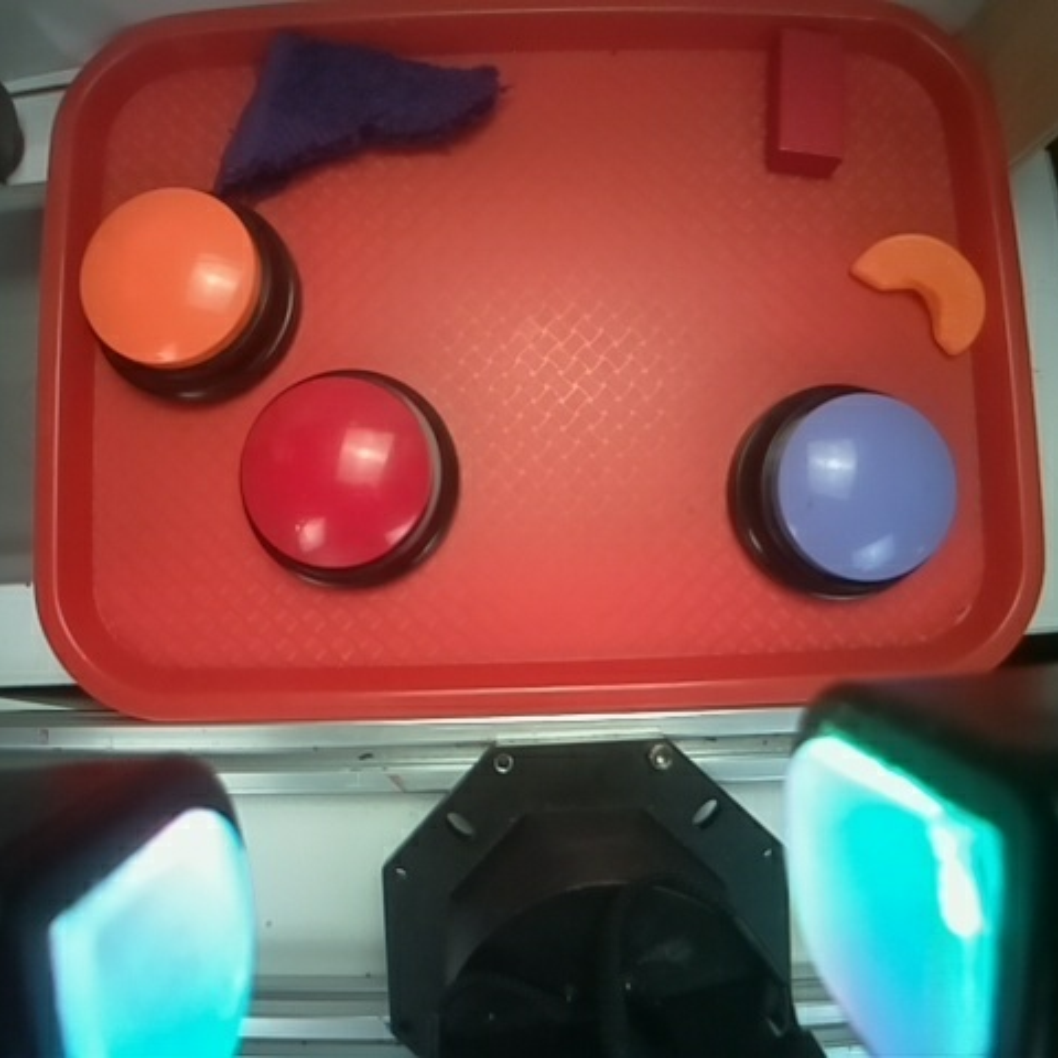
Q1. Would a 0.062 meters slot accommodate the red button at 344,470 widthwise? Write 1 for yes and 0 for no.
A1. 0

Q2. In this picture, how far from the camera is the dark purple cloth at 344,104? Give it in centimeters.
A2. 28.9 centimeters

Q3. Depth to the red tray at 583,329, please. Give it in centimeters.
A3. 30.2 centimeters

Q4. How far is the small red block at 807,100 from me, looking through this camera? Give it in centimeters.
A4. 30.0 centimeters

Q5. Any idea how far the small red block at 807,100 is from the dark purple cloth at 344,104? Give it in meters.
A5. 0.196 meters

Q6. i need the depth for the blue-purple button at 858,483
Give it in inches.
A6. 10.5 inches

